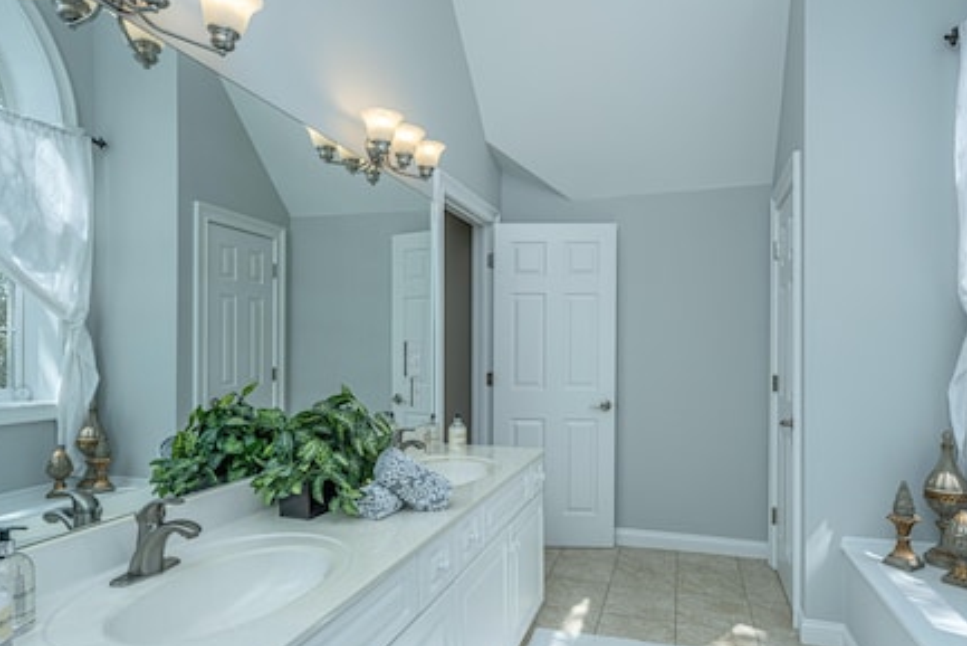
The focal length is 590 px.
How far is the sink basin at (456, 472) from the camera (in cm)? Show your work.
Edge pixels: (422, 462), (491, 462)
Physical span ≈ 27.2 cm
Apparent span = 491 - 422 = 69 px
Distance from the camera = focal length × physical span / apparent span = 590 × 27.2 / 69 = 232.6 cm
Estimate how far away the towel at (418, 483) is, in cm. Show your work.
Edge pixels: (377, 458), (450, 504)
Physical span ≈ 23.7 cm
Apparent span = √((450 - 377)² + (504 - 458)²) = 86 px
Distance from the camera = focal length × physical span / apparent span = 590 × 23.7 / 86 = 162.6 cm
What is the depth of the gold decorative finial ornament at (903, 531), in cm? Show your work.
Edge pixels: (903, 481), (903, 570)
Physical span ≈ 33.2 cm
Apparent span = 570 - 481 = 89 px
Distance from the camera = focal length × physical span / apparent span = 590 × 33.2 / 89 = 220.1 cm
